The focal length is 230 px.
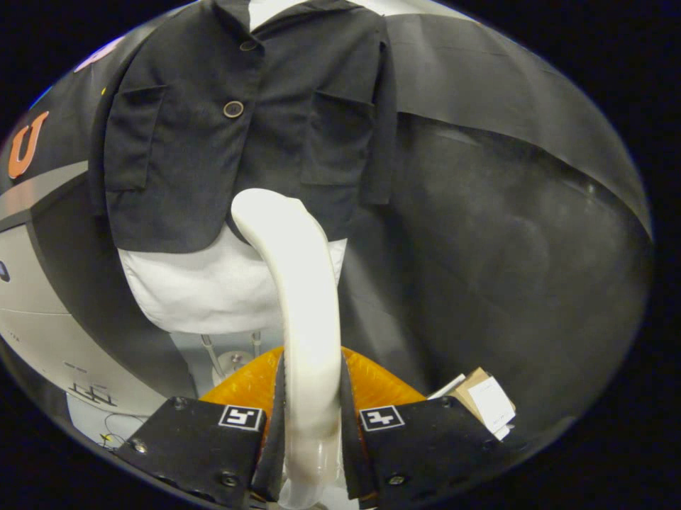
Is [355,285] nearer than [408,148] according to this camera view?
No

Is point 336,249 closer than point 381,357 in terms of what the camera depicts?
Yes

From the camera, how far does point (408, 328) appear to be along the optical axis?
27.40 inches

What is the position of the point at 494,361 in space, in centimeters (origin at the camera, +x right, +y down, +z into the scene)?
(44.6, 33.7, 45.9)

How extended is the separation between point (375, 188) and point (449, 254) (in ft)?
1.044

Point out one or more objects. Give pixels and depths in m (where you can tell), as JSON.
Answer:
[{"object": "black jacket", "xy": [243, 121], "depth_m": 0.188}, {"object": "white mannequin torso", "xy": [198, 283], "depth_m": 0.268}, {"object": "white garment steamer", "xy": [301, 283]}]

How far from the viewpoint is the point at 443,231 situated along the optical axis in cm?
52.5

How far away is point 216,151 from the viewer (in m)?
0.193

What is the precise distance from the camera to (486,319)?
1.568ft

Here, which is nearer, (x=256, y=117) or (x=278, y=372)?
(x=278, y=372)

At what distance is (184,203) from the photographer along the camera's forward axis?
0.677 ft

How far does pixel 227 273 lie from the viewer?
0.282 m

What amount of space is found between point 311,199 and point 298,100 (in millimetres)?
144

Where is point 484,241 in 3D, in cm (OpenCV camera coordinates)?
(33.2, -3.7, 44.5)

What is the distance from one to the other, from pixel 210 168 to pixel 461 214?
50.3 cm

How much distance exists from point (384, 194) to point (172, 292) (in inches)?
14.14

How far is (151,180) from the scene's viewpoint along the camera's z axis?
171 mm

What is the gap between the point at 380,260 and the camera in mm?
722
